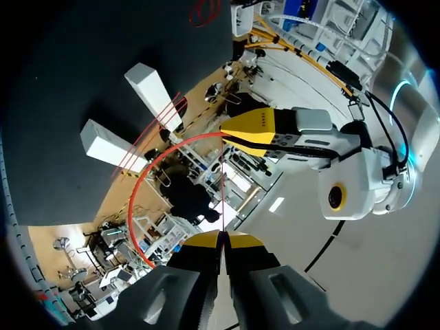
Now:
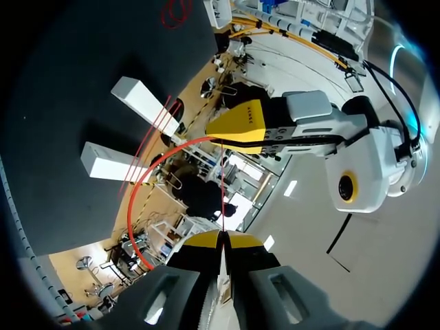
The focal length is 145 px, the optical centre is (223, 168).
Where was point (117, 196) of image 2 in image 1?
[107, 181]
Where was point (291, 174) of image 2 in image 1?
[278, 191]
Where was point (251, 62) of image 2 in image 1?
[260, 75]
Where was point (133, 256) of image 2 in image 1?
[110, 246]
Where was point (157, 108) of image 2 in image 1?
[165, 101]
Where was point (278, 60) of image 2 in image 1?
[286, 78]
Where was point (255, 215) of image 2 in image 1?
[237, 226]
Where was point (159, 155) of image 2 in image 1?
[153, 150]
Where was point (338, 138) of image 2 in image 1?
[333, 153]
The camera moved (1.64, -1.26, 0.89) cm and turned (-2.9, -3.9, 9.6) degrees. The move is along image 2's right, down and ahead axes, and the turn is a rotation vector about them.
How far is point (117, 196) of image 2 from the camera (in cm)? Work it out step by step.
Same point in image 1: (107, 181)
Lens distortion: too large to triangulate
Estimated depth ≈ 52.9 cm
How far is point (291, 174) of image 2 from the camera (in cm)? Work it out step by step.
Same point in image 1: (278, 191)
Lens distortion: too large to triangulate
Estimated depth ≈ 537.2 cm
